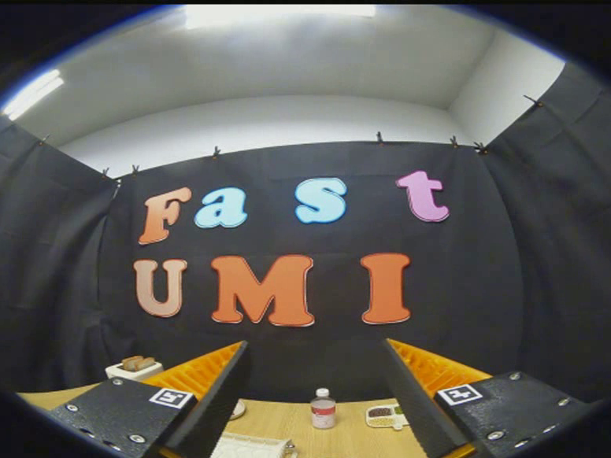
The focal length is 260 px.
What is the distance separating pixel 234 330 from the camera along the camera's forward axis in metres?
0.825

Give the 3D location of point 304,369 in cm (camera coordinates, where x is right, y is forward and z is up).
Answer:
(-0.5, 74.7, -53.9)

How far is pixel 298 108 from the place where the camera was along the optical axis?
1611 mm

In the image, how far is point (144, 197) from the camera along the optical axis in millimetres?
1108

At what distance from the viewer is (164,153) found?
4.730ft

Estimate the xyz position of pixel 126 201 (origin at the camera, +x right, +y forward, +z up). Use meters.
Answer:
(-0.948, 1.131, 0.200)

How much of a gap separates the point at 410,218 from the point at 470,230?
0.256 m

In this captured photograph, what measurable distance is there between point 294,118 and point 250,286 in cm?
128.4

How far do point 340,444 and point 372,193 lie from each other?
3.121 ft

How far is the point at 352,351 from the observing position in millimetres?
753

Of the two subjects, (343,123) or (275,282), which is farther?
(343,123)

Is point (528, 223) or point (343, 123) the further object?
point (343, 123)

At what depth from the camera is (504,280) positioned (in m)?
0.757

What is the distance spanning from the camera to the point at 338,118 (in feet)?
5.151

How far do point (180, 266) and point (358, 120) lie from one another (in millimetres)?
1452

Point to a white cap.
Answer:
(323, 393)

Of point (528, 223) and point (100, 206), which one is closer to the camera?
point (528, 223)

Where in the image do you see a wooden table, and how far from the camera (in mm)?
(364, 442), 423 mm

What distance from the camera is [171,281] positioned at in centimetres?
92.2
